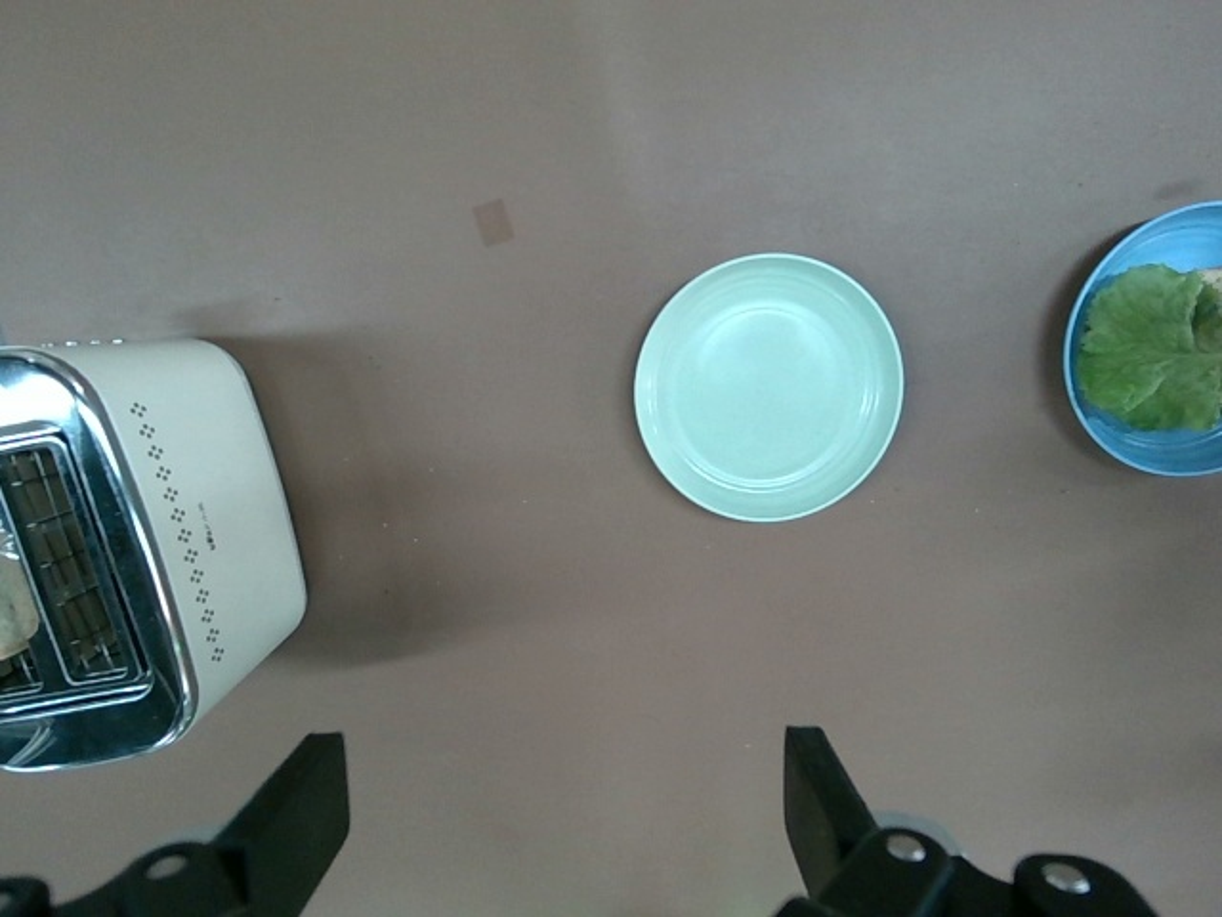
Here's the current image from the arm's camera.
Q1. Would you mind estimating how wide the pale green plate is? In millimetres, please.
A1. Approximately 201 millimeters.

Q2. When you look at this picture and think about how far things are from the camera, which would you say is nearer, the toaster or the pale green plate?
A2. The toaster.

